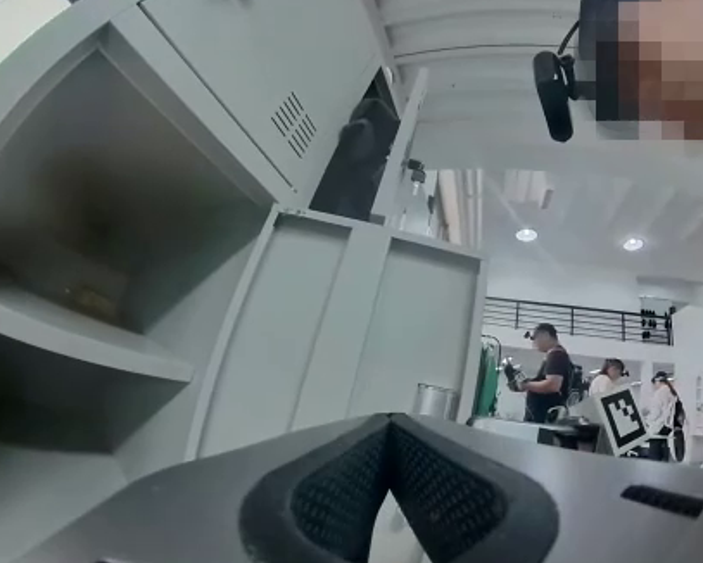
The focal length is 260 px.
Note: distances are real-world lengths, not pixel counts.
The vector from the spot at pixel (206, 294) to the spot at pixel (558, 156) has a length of 1.948 m.
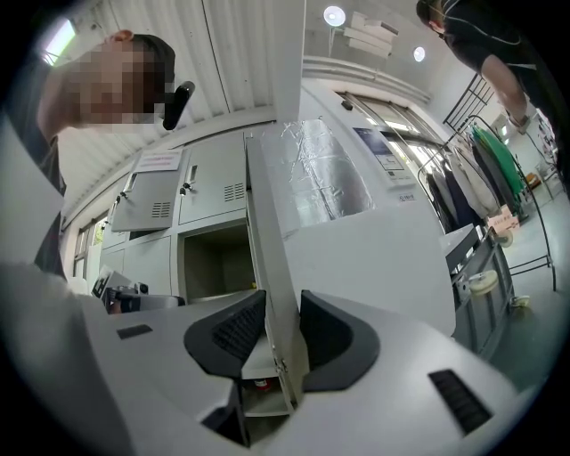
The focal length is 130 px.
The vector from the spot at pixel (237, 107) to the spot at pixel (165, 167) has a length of 1.311 m.
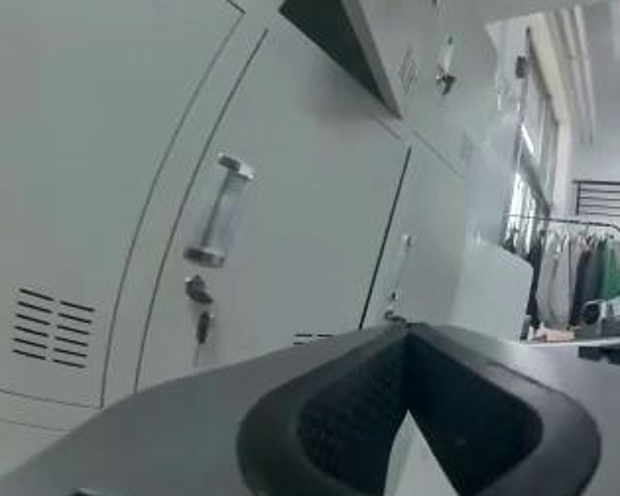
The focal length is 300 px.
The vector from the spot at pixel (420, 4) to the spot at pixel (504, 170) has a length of 0.785 m.
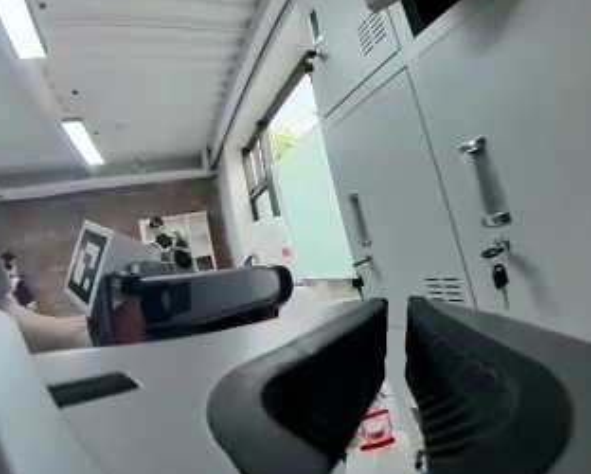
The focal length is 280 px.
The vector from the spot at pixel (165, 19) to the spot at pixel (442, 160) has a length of 2.463 m.
